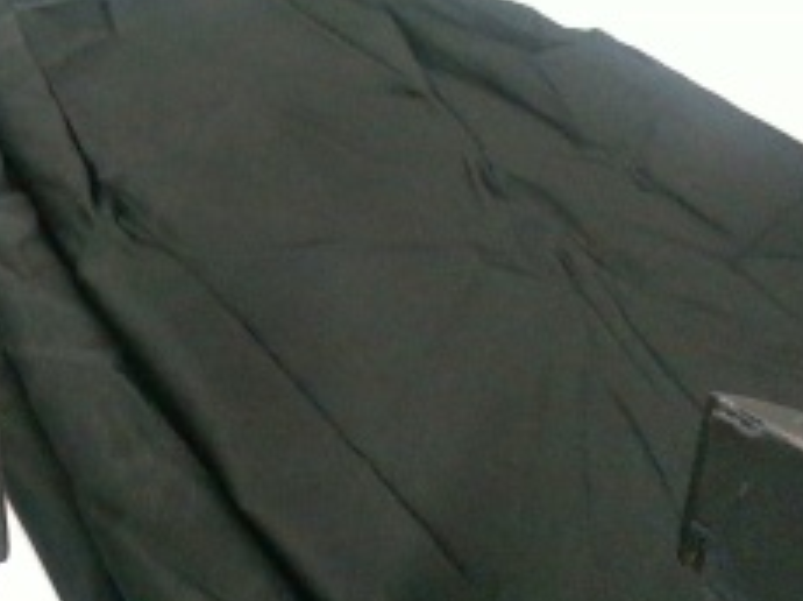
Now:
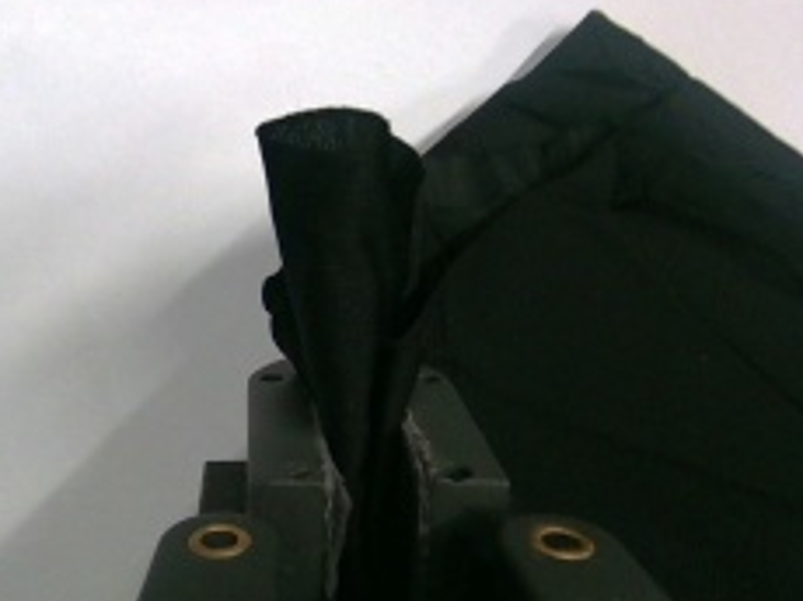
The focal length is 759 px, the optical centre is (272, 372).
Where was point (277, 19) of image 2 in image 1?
out of view
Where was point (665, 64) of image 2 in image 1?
out of view
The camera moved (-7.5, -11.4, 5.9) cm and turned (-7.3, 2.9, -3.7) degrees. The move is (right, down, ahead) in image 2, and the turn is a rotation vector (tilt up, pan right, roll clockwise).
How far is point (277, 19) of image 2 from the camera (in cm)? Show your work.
In image 1: out of view, so can't triangulate
Depth by eye: about 18.2 cm
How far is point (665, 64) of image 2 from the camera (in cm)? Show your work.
In image 1: out of view, so can't triangulate
Depth by eye: about 21.0 cm
